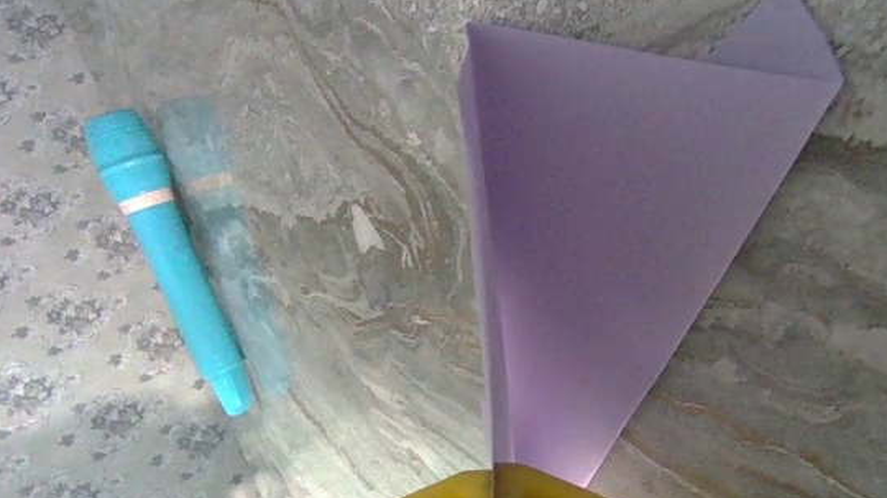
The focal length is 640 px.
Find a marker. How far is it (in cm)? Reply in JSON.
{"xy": [170, 258], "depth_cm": 45.8}
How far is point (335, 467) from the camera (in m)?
0.375
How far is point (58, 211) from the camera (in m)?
0.642
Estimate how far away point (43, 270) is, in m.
0.631
